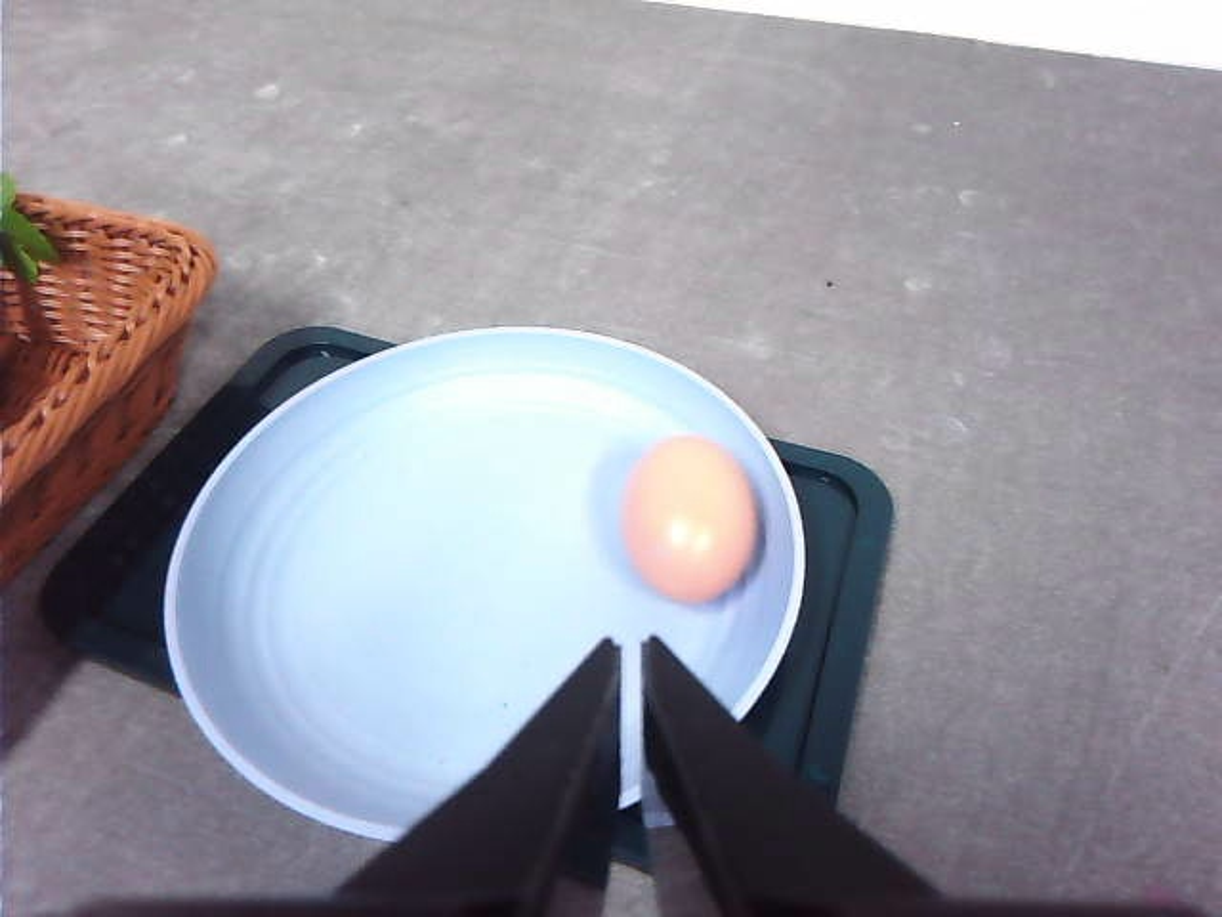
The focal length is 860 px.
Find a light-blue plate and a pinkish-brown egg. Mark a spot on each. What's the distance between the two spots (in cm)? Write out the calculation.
Light-blue plate: at (401, 562), depth: about 29.6 cm
Pinkish-brown egg: at (690, 520), depth: about 26.3 cm
Offset across the image: about 9.8 cm
Depth offset = 29.6 - 26.3 = 3.3 cm
Total distance = sqrt(offset across the image^2 + depth offset^2) = sqrt(9.8^2 + 3.3^2) = 10.3 cm
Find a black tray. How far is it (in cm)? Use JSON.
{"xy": [104, 591], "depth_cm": 29.3}
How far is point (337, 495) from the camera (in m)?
0.312
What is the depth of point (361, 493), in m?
0.313
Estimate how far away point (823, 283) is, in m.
0.407
